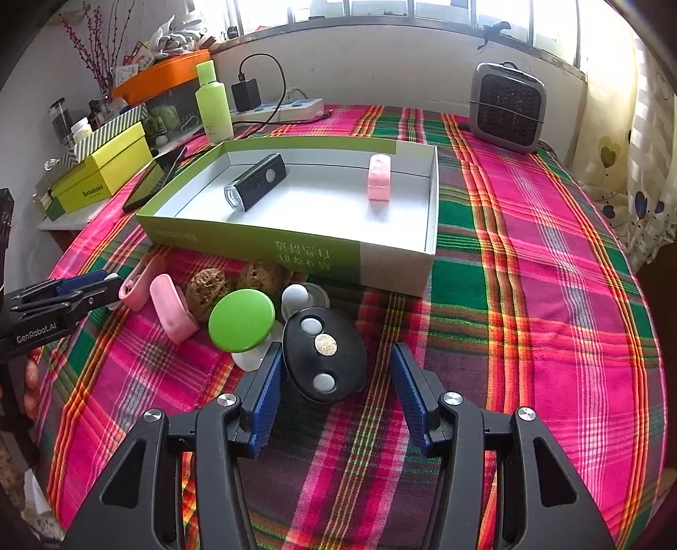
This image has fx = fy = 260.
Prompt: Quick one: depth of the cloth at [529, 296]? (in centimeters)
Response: approx. 13.8 cm

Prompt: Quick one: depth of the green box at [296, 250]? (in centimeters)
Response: approx. 14.6 cm

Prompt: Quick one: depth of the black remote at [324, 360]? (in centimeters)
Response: approx. 10.5 cm

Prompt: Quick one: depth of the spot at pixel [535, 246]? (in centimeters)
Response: approx. 16.6 cm

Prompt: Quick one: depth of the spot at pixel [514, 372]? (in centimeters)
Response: approx. 11.0 cm

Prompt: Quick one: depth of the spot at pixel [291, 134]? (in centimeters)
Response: approx. 33.3 cm

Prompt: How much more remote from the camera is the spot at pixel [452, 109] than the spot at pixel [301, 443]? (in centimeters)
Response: approx. 35.0 cm

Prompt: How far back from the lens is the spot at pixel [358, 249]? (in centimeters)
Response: approx. 13.1 cm

